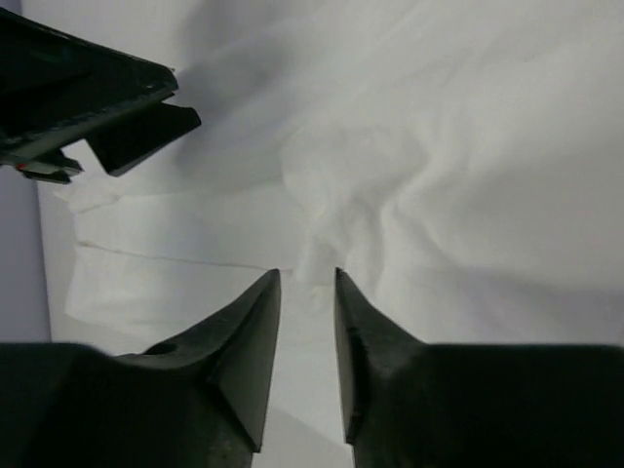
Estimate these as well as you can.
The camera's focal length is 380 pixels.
<question>camera to pixel (43, 179) distance pls
I need it in cm. Tell me briefly.</question>
<answer>That's 23cm.</answer>
<question>how far away is pixel (325, 95) from the camera in this shot
I need it in cm. Tell me briefly.</question>
<answer>23cm from the camera.</answer>
<question>Please compute the straight-line distance between pixel (583, 155) and pixel (370, 176). I need it in cm. Tell me briefly.</question>
<answer>10cm or so.</answer>
